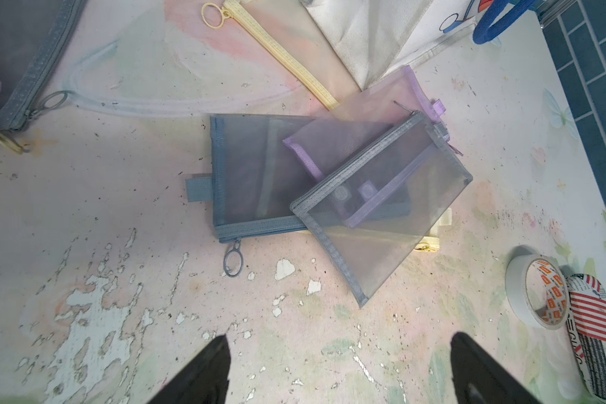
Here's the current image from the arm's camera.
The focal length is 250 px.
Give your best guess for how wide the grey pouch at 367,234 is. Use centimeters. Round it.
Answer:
13 centimeters.
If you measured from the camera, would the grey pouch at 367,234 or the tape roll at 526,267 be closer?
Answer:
The grey pouch.
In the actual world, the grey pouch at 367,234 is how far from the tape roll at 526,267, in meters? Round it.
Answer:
0.24 meters.
